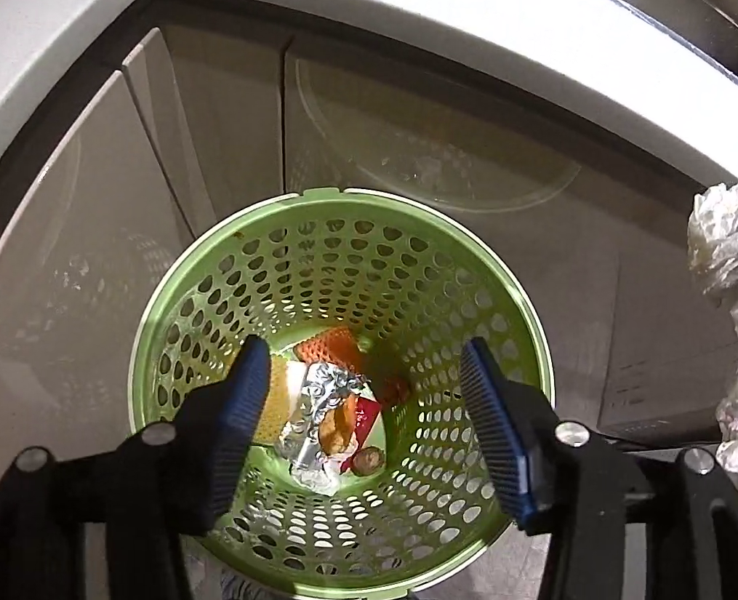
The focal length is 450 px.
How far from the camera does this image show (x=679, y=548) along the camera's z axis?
54mm

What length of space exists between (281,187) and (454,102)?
0.18 meters

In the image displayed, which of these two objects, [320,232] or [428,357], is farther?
[428,357]

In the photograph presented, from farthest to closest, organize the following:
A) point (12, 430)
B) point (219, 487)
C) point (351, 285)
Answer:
point (351, 285), point (12, 430), point (219, 487)

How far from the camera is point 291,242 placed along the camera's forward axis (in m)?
0.33

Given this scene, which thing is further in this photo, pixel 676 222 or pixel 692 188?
pixel 676 222

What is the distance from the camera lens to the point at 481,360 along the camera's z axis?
104mm

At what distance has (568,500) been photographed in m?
0.07

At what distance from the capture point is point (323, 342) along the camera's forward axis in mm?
509

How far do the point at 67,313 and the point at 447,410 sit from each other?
0.34m

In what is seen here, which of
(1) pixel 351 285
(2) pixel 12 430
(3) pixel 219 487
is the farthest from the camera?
(1) pixel 351 285

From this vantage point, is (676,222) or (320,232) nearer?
(676,222)

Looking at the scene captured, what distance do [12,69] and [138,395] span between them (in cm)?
18.8

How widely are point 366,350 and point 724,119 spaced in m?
0.43

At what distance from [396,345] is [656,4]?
1.958 ft

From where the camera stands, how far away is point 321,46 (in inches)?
7.62

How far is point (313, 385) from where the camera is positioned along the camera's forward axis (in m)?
0.48

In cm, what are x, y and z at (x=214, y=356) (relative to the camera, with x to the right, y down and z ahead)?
(-13.4, 5.2, 37.2)

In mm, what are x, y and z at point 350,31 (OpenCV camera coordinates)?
(-8, -122, 178)

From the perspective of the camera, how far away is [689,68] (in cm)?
17.9

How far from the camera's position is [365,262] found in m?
0.37

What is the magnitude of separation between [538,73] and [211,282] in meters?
0.24

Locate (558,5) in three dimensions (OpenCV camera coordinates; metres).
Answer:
(0.096, -0.142, 0.171)
